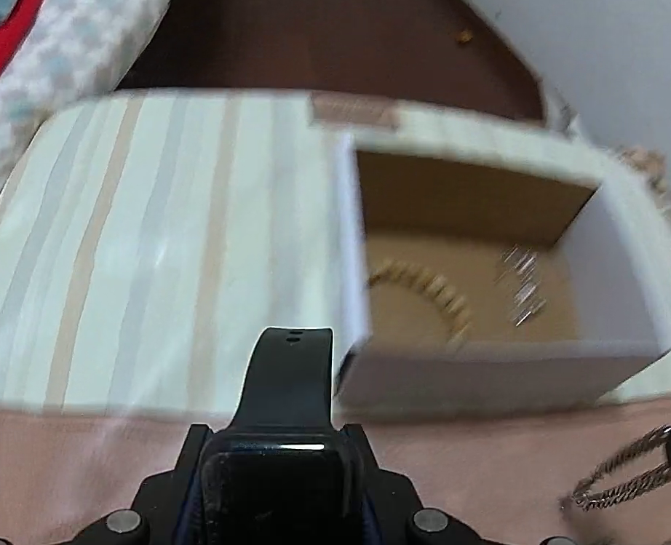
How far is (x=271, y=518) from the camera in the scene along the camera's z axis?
7.9 centimetres

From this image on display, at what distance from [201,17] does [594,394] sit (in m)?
1.682

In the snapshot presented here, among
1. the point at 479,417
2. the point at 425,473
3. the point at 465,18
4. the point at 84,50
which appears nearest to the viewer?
the point at 425,473

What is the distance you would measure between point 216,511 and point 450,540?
47mm

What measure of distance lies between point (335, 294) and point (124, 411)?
135mm

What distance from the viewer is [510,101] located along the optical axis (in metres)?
1.318

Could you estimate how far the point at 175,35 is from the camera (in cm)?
130.8

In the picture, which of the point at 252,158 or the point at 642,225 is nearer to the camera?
the point at 252,158

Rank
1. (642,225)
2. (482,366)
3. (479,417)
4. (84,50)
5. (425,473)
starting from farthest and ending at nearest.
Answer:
1. (84,50)
2. (642,225)
3. (479,417)
4. (425,473)
5. (482,366)

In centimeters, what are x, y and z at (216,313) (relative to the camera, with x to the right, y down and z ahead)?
(-6.6, 2.2, 24.2)

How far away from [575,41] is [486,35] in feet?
1.820

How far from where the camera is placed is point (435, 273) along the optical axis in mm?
278

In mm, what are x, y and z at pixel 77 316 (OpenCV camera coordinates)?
(-149, 23, 227)

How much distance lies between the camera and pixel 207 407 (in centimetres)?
21.0

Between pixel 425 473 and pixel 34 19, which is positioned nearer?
pixel 425 473

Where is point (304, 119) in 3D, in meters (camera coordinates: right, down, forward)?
(-0.023, -0.125, 0.350)

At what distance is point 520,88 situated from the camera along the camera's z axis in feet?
4.573

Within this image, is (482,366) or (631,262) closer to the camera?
(482,366)

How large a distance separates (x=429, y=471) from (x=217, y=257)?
0.172m

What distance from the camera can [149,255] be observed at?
0.257 meters

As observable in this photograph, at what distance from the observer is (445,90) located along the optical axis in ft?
4.184

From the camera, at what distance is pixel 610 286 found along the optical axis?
245mm

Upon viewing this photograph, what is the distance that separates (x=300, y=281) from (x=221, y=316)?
5.1cm
